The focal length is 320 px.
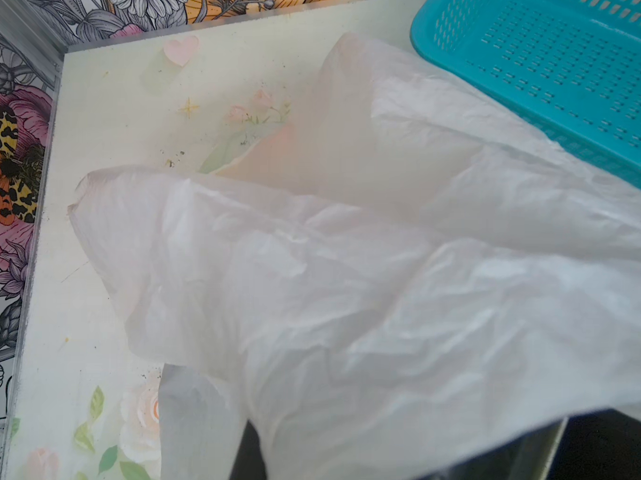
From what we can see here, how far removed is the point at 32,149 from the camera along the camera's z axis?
0.414m

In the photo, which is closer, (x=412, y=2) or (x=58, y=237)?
(x=58, y=237)

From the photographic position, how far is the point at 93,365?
0.329m

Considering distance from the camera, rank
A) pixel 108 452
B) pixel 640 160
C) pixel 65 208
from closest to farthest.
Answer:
pixel 640 160, pixel 108 452, pixel 65 208

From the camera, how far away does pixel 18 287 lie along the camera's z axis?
14.91 inches

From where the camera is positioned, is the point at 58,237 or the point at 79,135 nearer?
the point at 58,237

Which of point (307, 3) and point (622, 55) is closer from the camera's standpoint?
point (622, 55)

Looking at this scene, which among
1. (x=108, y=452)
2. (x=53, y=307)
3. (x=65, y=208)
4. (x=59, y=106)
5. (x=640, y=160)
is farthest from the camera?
(x=59, y=106)

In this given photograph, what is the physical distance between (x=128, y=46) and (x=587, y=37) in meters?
0.592

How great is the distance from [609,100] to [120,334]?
0.598 metres

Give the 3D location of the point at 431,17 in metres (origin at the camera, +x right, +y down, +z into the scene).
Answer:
(0.099, -0.191, 0.308)

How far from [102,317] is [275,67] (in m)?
0.368

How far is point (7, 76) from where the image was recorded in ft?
1.241

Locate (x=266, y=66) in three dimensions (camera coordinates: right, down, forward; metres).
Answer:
(-0.075, -0.219, 0.420)

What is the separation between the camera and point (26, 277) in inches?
15.45

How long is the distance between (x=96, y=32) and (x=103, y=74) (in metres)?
0.087

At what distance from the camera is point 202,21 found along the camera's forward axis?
0.459 m

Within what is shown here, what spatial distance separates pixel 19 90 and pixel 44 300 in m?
0.295

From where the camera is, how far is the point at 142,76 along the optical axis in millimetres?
417

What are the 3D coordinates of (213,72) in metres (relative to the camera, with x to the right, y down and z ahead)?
(-0.149, -0.217, 0.418)

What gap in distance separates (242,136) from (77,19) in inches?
12.58

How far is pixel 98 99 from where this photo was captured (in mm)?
408

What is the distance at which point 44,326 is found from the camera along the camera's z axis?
33.6 cm
